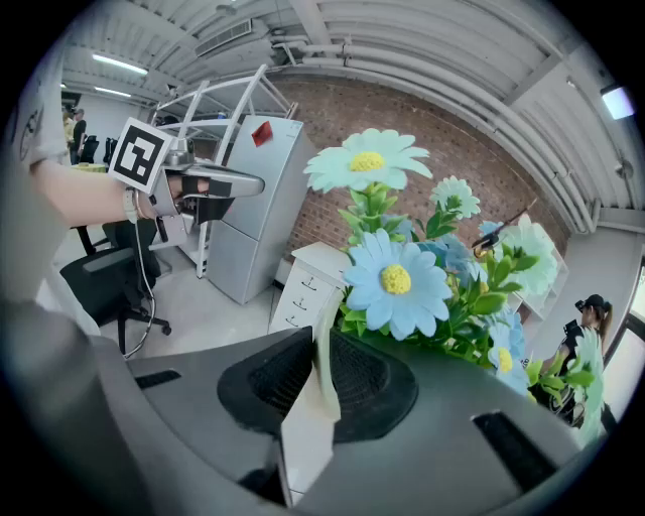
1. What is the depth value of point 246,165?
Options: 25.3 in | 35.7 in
35.7 in
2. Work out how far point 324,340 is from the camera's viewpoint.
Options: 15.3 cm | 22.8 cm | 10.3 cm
10.3 cm
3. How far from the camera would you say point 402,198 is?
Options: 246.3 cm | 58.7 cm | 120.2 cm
120.2 cm
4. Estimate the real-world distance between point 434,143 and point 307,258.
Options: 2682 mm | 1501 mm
1501 mm
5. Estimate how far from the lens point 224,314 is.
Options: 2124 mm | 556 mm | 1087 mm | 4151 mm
1087 mm
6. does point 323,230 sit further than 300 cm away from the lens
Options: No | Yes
No
